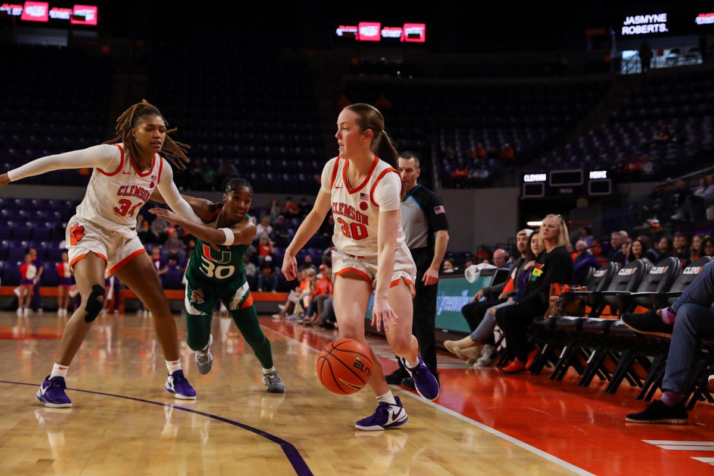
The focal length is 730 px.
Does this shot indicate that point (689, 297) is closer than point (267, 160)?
Yes

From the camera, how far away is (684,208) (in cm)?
1292

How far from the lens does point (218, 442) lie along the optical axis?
133 inches

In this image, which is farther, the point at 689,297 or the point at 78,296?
the point at 78,296

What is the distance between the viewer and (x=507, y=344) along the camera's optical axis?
6.97 meters

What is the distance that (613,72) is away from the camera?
26500 millimetres

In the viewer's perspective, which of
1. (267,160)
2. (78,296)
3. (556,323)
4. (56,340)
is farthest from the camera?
(267,160)

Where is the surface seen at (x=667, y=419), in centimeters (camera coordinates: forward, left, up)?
(419, -178, -104)

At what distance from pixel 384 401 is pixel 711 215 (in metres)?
10.4

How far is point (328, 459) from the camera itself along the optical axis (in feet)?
10.2

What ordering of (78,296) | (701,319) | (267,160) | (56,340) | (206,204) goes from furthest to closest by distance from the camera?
(267,160), (78,296), (56,340), (206,204), (701,319)

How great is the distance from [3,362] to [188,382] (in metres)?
2.55

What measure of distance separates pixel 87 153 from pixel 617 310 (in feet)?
15.9

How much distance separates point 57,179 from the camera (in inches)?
802

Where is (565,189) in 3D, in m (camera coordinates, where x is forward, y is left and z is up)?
(18.91, -5.40, 1.26)

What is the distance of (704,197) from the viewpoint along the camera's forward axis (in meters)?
12.7

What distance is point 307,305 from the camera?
14.9m

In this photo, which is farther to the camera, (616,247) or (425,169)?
(425,169)

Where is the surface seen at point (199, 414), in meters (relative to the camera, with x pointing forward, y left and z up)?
(4.14, 0.89, -1.00)

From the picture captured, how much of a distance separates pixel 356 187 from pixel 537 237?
3.87 metres

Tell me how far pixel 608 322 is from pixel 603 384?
1.07m

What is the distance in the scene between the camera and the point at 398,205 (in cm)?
361

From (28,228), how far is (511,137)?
588 inches
